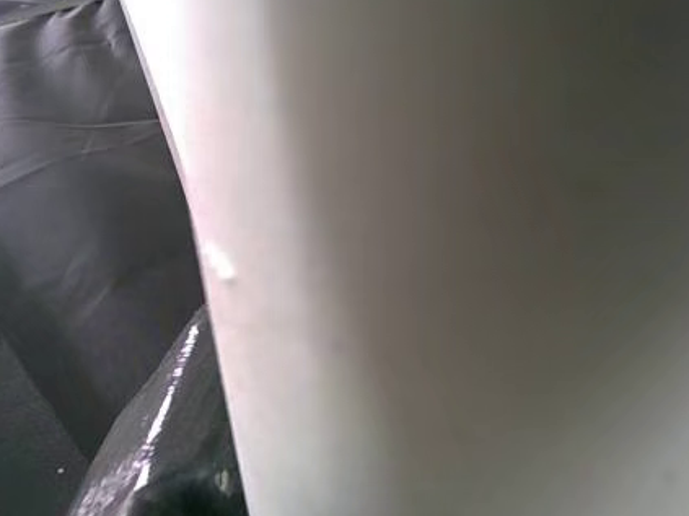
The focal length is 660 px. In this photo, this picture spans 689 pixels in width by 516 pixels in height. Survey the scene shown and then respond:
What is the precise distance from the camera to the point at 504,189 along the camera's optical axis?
4.5cm

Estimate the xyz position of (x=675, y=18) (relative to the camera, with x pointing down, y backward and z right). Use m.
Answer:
(-0.015, -0.039, 0.020)

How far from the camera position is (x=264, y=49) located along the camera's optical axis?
45 millimetres

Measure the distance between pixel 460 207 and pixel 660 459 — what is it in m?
0.031

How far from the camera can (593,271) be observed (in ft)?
0.156

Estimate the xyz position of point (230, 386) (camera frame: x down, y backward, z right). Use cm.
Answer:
(1.2, -6.3, -1.1)

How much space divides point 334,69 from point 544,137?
1.5cm

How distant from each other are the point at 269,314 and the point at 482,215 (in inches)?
0.80

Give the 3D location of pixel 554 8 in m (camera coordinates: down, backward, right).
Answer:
(-0.015, -0.039, 0.013)

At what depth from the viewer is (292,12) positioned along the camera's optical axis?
0.043 meters

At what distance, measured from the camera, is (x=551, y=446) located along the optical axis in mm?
56

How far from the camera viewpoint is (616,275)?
0.048 m

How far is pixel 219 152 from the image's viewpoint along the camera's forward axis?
0.052 meters

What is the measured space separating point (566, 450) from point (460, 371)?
12 mm

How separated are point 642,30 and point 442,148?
0.014 meters

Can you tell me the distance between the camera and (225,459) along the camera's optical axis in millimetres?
62

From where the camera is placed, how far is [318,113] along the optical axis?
0.149 feet
